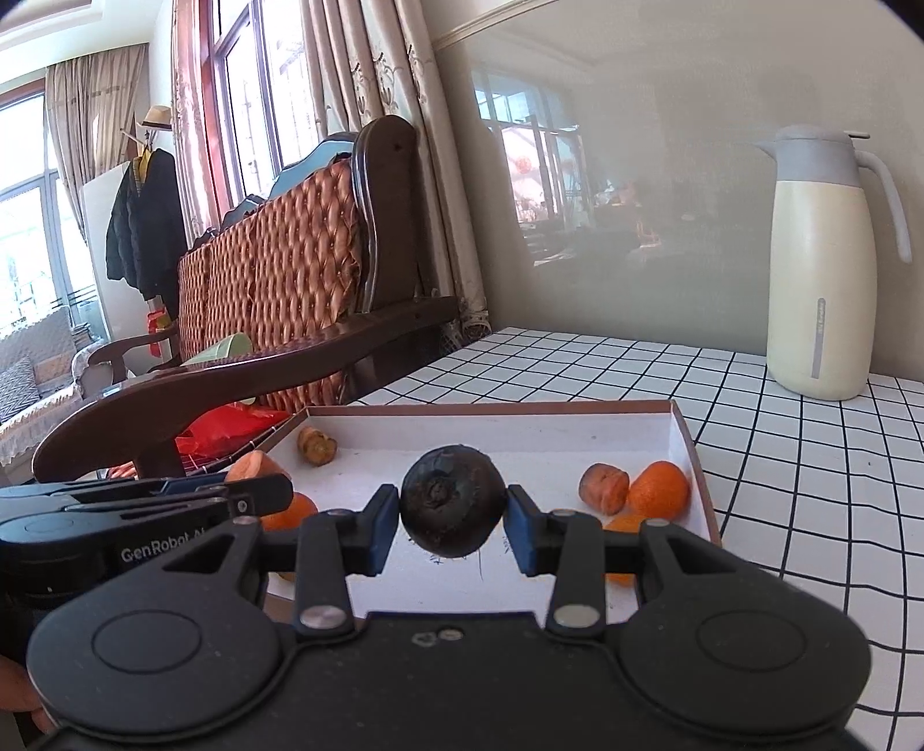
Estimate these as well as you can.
[request] Camera's view: is rightward or leftward the way to push the cream thermos jug so it ends up touching the dark round fruit at (454,494)?
(a) leftward
(b) rightward
[reply] a
[request] Applying a synthetic depth-of-field filter focused right near the lens, which would lose less detail, the cream thermos jug or the dark round fruit at (454,494)?
(a) the cream thermos jug
(b) the dark round fruit
[reply] b
[request] If the image's left-right axis were kept as is, which side of the dark round fruit at (454,494) would the cream thermos jug be on: left or right?
(a) right
(b) left
[reply] a
[request] If a robot cleared objects in order of distance from the camera, farthest first, would the cream thermos jug be cleared before the dark round fruit at (454,494)?
(a) no
(b) yes
[reply] b
